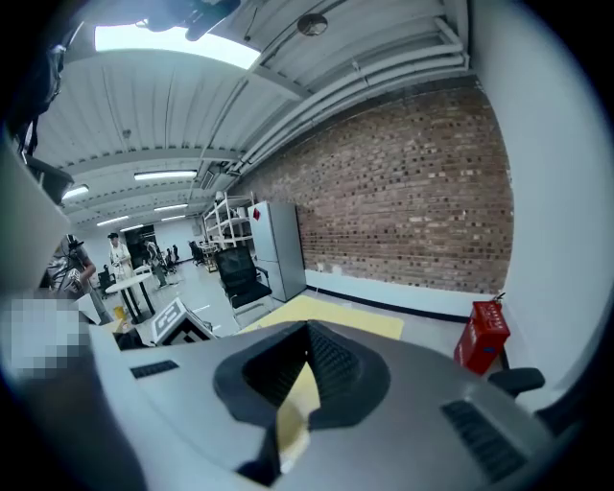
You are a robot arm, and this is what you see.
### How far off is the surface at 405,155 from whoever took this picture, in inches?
43.1 in.

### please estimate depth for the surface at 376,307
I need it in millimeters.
1651 mm.

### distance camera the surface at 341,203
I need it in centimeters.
167.6 cm.

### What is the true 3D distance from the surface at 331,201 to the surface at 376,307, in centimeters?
144.3 cm.

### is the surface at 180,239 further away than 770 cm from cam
No.

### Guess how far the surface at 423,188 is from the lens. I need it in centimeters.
108.0 cm.

